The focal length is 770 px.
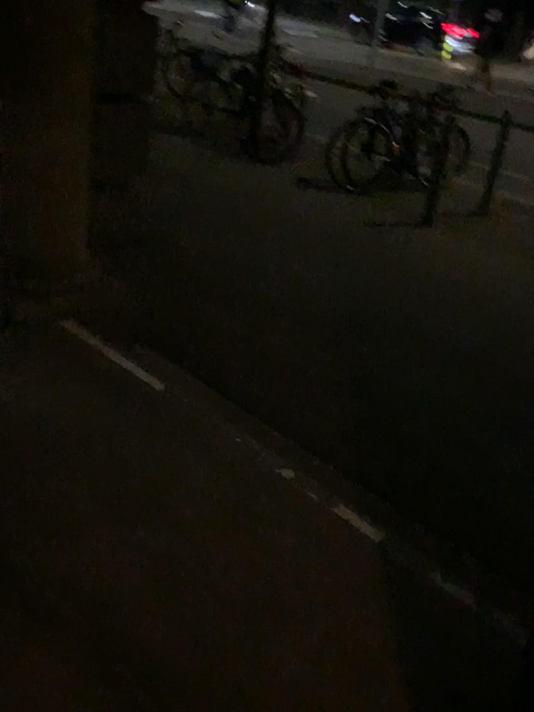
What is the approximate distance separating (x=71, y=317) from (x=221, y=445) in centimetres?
116

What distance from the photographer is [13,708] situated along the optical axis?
1.69 m

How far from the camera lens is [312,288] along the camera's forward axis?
4.84m

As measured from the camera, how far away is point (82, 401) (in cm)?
288

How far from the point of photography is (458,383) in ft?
12.9

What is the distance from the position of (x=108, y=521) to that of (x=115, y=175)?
3020 millimetres

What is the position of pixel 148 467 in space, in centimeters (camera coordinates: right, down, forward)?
(-39, 37, 256)

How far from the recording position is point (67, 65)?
304 cm

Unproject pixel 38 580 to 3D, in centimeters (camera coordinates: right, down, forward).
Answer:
(-59, 58, 203)

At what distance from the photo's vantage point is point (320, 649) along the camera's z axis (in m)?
1.98

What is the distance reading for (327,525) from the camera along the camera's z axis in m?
2.43

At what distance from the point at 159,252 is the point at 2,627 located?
334 centimetres

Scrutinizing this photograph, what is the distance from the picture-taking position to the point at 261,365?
378 cm

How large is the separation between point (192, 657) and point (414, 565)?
0.76 metres

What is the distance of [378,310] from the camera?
15.4ft

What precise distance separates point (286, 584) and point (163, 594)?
35cm

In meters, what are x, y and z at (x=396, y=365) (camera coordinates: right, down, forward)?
(0.67, 0.04, 4.03)
